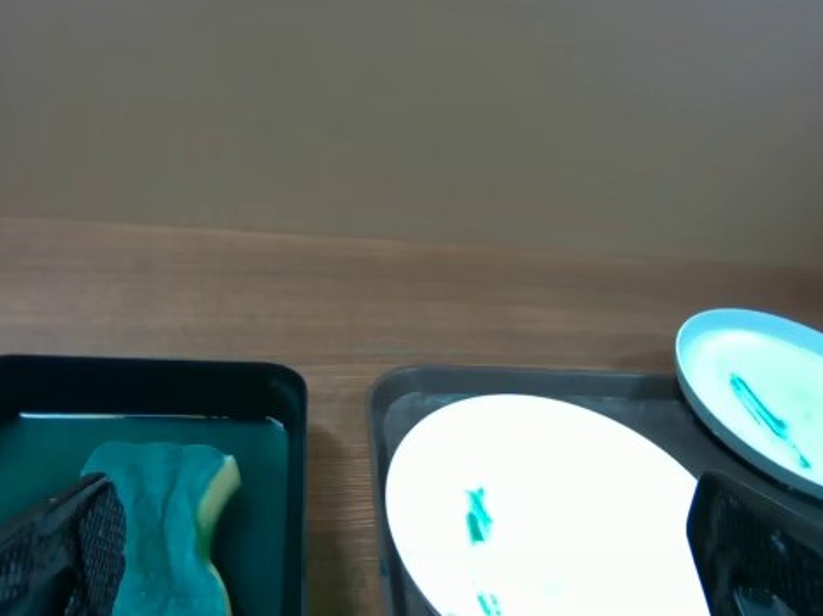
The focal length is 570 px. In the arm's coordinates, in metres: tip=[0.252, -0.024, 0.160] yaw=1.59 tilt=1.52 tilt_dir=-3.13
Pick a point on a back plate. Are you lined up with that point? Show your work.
Back plate: at (813, 429)
Going straight down, the gripper lands: below the image
Gap right in the image ≈ 0.317 m
Gap up in the image ≈ 0.243 m
Image right, in the arm's axes = (cos(yaw), sin(yaw)) = (cos(1.59), sin(1.59)) = (-0.019, 1.000)
Image up, in the arm's axes = (-sin(yaw), cos(yaw)) = (-1.000, -0.019)
Move = gap right × image right + gap up × image up = 0.317 × (-0.019, 1.000) + 0.243 × (-1.000, -0.019) = (-0.249, 0.312) m
Goal = tip + move = (0.252, -0.024) + (-0.249, 0.312) = (0.003, 0.288) m
Length of the move = √((-0.249)² + 0.312²) = 0.399 m
Lined up (within 0.02 m)? 0.399 ≥ 0.02, so no
